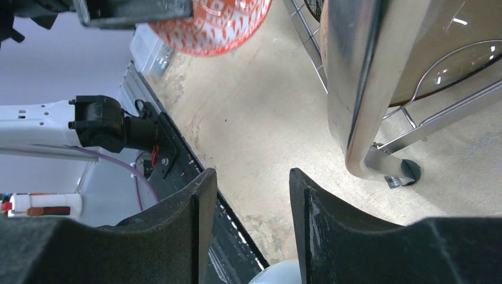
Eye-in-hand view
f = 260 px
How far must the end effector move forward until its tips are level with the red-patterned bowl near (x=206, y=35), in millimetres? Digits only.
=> 122
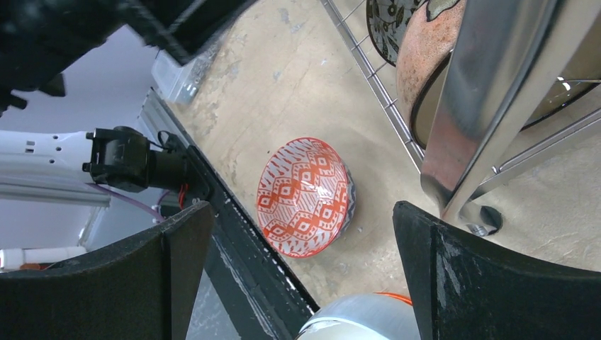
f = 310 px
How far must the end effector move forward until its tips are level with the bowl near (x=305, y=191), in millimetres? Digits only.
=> 125
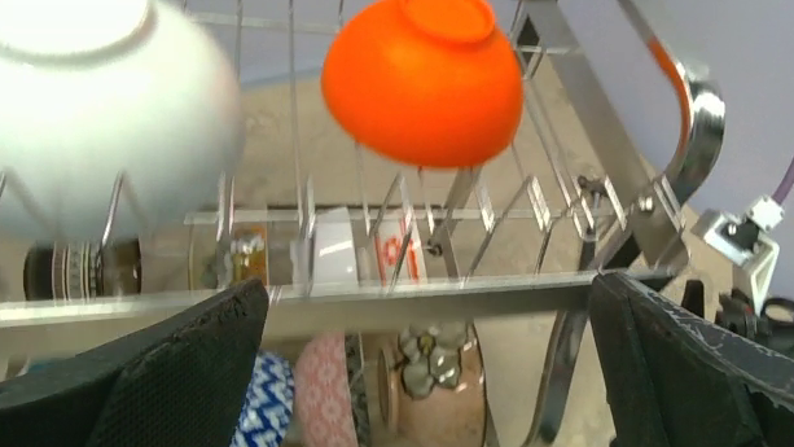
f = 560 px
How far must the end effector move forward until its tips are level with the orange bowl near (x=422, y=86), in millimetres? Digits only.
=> 132
